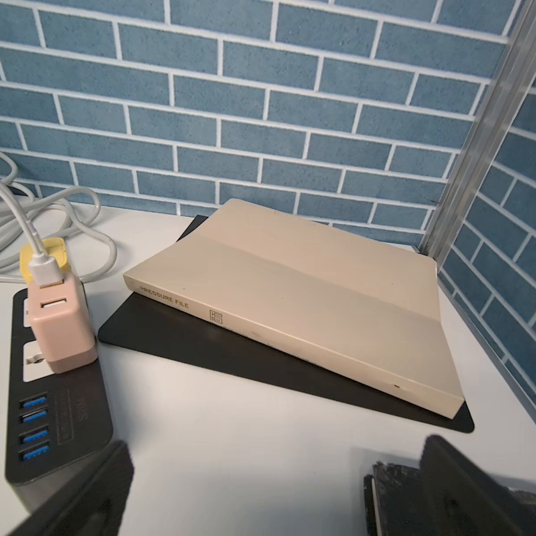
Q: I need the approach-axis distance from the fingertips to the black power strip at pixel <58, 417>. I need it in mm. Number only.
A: 53
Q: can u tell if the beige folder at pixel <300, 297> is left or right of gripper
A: right
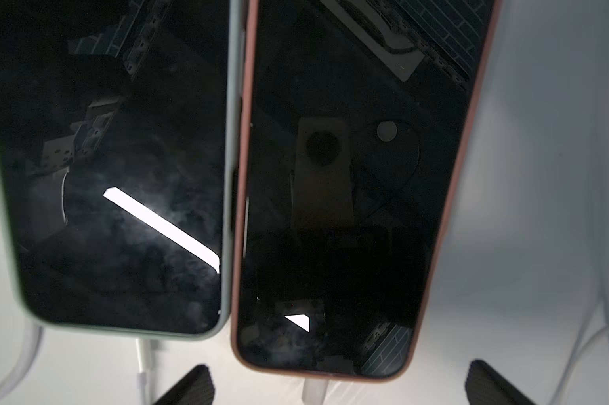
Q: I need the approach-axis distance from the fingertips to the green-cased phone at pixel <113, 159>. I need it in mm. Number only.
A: 23
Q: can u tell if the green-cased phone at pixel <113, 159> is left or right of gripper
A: left
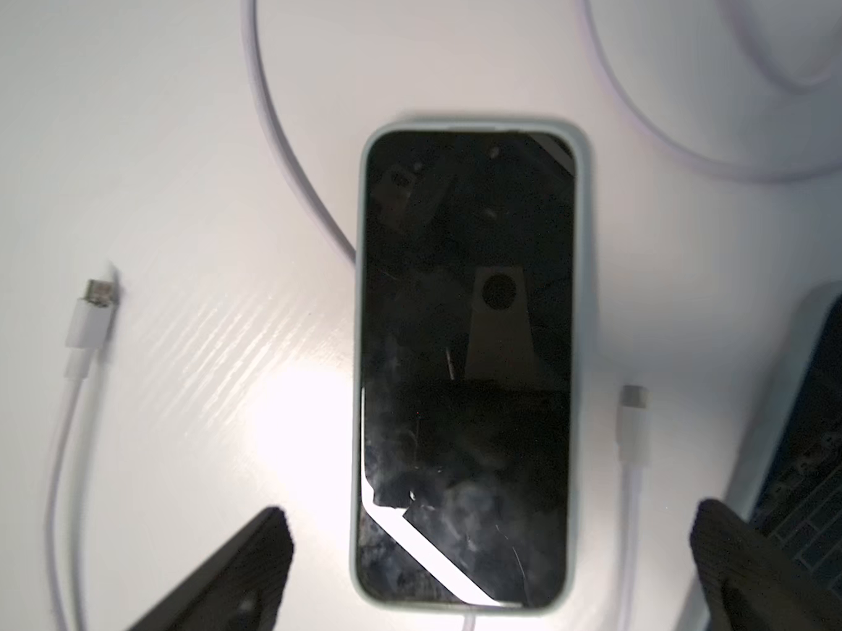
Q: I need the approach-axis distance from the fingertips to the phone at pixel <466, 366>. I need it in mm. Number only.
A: 52
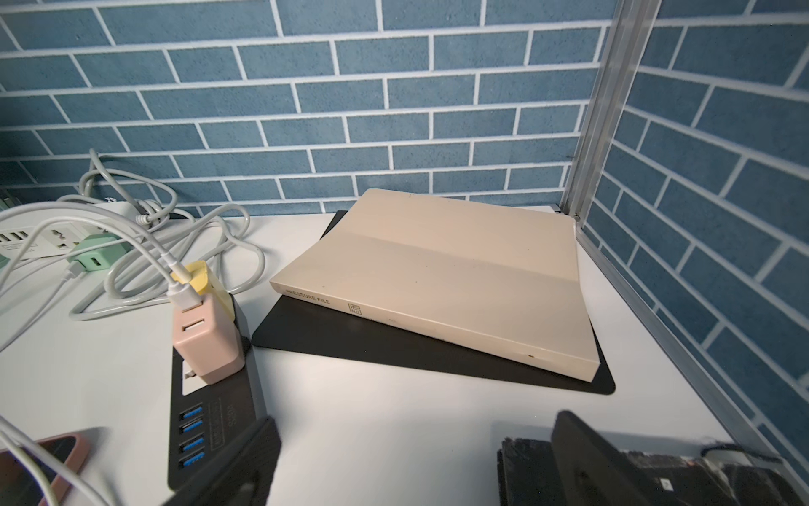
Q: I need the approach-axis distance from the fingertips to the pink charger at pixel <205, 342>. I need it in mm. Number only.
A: 78
